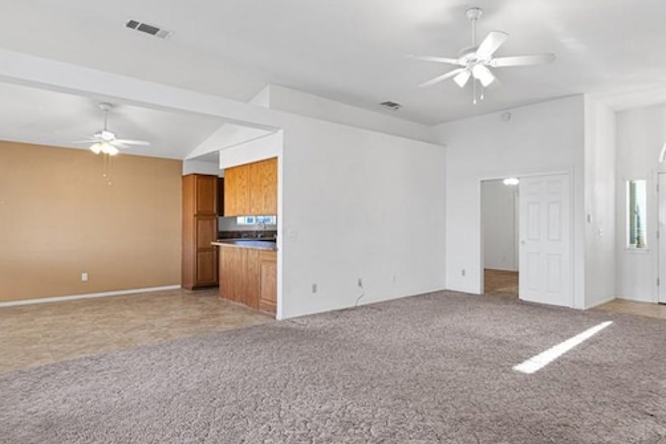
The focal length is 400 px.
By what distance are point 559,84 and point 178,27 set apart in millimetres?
4823

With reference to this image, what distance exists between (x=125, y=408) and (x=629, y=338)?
486 centimetres

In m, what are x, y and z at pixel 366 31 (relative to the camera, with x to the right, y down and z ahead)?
(0.36, -1.95, 4.03)

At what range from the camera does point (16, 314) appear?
6138mm

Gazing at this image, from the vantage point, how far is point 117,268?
772 cm

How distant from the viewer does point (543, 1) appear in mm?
3305

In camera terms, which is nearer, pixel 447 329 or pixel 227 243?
pixel 447 329

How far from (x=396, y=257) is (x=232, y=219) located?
11.2 ft

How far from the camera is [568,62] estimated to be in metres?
4.57

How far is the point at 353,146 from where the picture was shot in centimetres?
624

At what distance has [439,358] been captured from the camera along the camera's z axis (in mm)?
3739

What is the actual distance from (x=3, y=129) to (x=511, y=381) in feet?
24.8

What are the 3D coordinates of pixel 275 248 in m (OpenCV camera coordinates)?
(-0.80, 0.38, 5.80)

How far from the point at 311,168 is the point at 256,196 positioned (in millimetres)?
1051

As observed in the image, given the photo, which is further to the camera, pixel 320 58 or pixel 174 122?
pixel 174 122

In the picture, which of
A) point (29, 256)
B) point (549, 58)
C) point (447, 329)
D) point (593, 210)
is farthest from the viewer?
point (29, 256)

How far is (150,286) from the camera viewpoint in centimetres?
811

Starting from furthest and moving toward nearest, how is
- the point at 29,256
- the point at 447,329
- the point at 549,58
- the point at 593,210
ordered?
the point at 29,256, the point at 593,210, the point at 447,329, the point at 549,58

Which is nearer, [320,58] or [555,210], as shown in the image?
[320,58]

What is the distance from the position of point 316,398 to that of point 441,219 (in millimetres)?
5205

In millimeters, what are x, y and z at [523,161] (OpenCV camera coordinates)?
(3171, -1013, 6349)

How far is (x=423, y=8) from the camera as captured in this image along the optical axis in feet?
11.5

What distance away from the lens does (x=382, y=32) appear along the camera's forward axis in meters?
4.04
